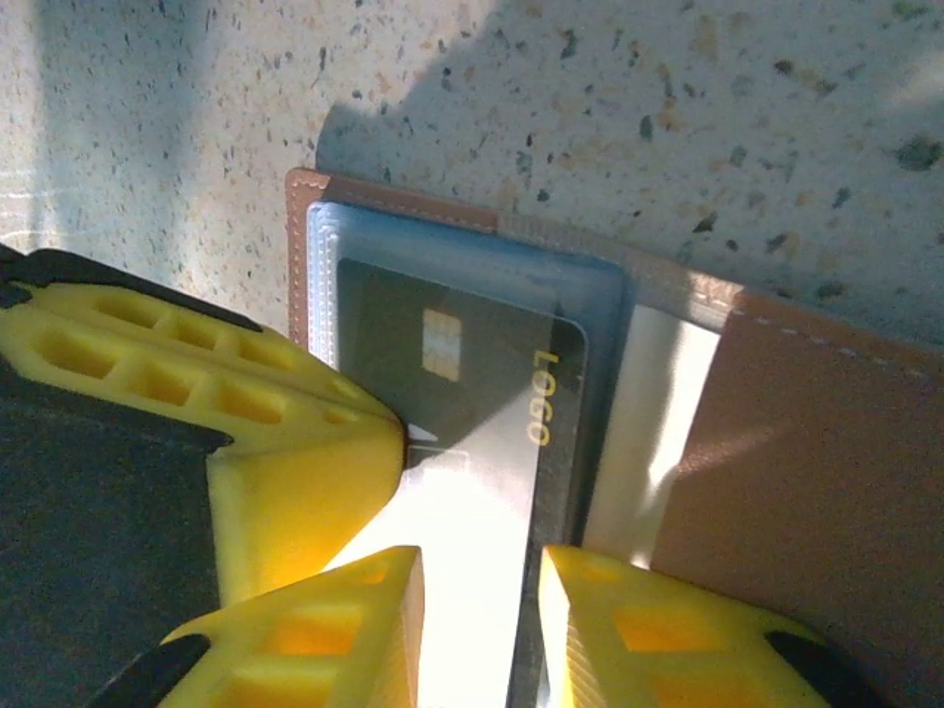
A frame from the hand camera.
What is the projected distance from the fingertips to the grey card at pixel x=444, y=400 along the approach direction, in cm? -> 1.9 cm.
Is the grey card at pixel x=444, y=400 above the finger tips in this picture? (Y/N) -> Y.
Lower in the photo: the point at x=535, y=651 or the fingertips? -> The point at x=535, y=651.
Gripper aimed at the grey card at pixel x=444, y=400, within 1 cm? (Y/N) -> N.
